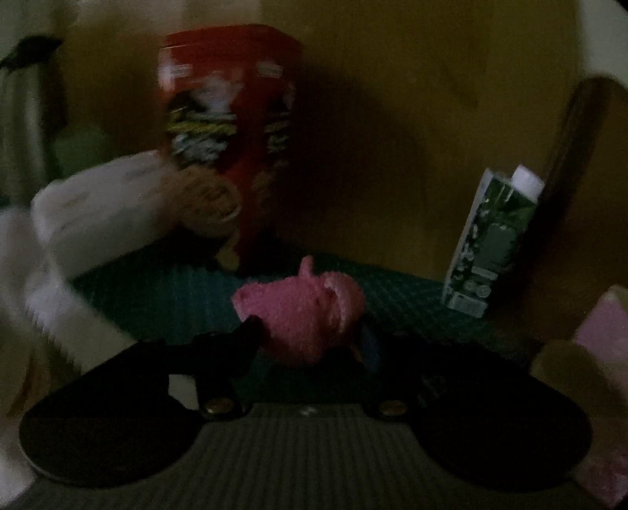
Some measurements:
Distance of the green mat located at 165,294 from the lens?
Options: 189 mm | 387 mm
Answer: 189 mm
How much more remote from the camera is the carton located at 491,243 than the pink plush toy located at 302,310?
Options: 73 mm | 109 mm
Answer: 73 mm
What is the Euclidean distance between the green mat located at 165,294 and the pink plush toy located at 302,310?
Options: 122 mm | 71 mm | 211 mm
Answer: 122 mm
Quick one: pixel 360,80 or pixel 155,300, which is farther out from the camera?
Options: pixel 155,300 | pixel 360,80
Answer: pixel 360,80
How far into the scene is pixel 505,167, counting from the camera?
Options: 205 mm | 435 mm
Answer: 205 mm
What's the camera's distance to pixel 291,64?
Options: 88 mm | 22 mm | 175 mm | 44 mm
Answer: 175 mm
